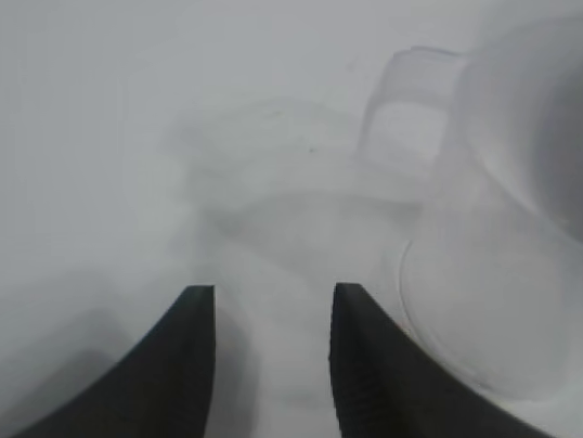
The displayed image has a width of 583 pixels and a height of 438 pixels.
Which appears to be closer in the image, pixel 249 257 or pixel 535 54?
pixel 249 257

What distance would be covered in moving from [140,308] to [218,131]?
8.1 centimetres

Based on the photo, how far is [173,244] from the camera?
196 mm

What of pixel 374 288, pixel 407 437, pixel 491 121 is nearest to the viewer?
pixel 407 437

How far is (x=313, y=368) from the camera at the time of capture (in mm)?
173

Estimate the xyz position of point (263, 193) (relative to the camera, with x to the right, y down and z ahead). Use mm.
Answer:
(-10, -10, 209)

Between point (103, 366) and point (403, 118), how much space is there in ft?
0.48

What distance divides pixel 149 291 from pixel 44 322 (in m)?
0.03

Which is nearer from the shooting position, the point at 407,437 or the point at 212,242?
the point at 407,437

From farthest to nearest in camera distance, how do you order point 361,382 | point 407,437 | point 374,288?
point 374,288 > point 361,382 > point 407,437

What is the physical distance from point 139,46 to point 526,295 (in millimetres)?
193

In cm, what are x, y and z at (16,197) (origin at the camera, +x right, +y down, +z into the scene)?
(-10.2, -0.8, 20.6)

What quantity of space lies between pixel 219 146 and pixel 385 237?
7.5cm

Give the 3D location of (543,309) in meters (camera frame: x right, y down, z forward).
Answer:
(0.081, 0.029, 0.184)

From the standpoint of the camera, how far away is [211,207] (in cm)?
20.5

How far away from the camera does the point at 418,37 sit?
0.26 m

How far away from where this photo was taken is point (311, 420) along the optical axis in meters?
0.16

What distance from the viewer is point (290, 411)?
0.17 m

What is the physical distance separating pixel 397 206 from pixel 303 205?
3.4 cm

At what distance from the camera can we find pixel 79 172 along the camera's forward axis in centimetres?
21.3

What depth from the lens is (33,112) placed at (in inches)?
9.10

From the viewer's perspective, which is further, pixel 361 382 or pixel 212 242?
pixel 212 242

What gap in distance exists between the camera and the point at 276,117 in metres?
0.23
